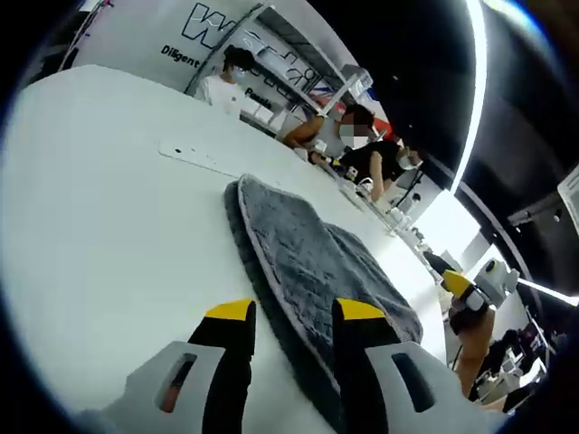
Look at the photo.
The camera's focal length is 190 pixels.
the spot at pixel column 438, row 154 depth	357 centimetres
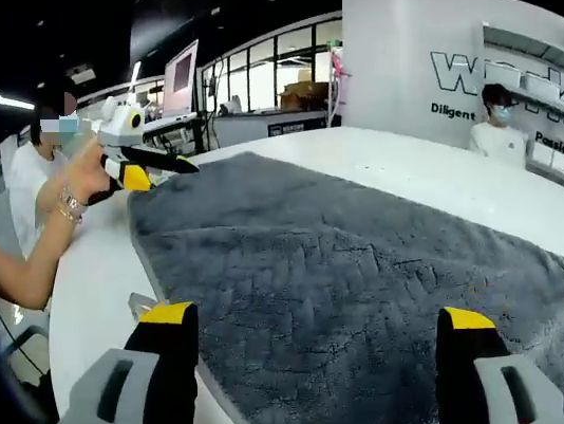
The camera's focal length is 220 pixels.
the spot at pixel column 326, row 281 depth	17 centimetres
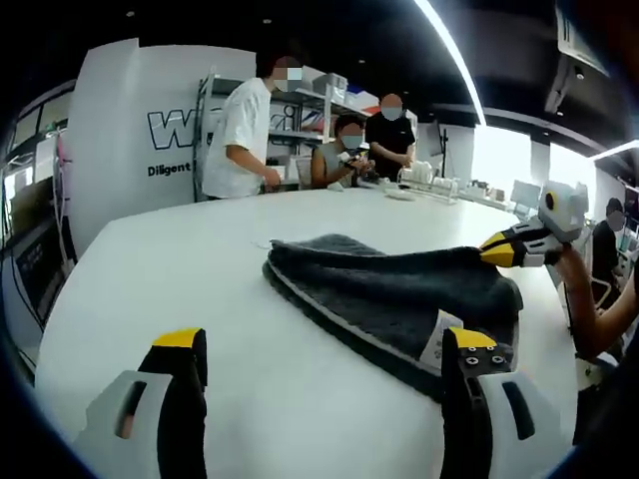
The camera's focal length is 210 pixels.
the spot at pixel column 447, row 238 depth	51 centimetres
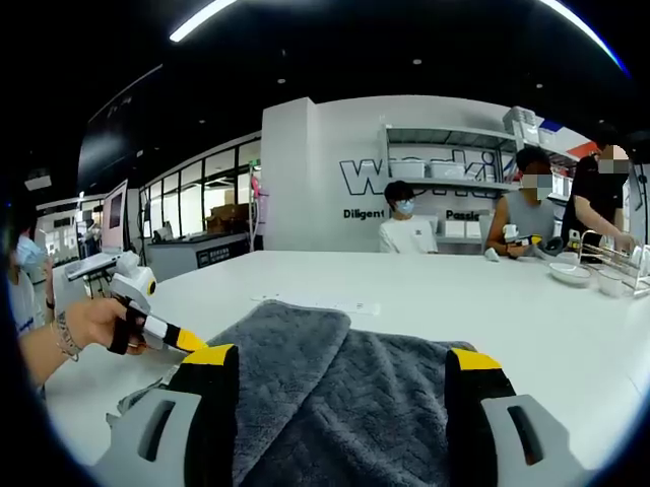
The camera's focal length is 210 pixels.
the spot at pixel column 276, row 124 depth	246 centimetres
